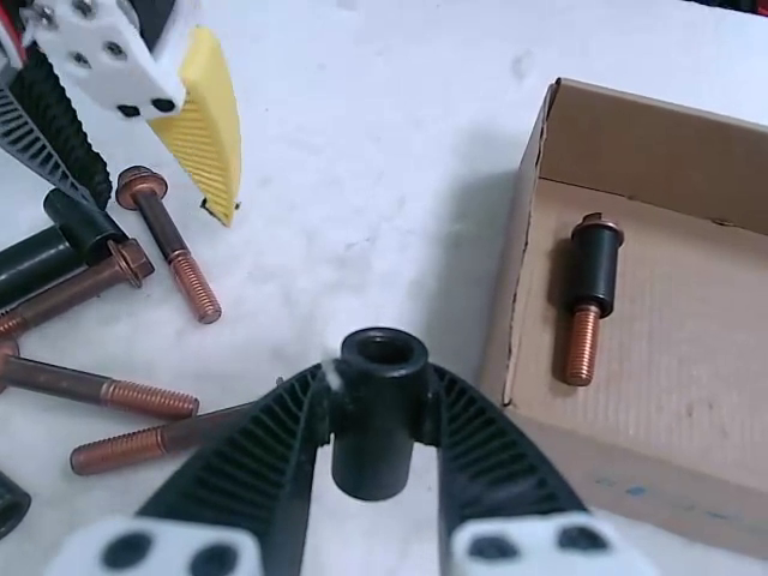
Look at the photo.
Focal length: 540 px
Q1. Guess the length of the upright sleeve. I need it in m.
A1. 0.041

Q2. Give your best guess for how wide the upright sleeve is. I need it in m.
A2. 0.021

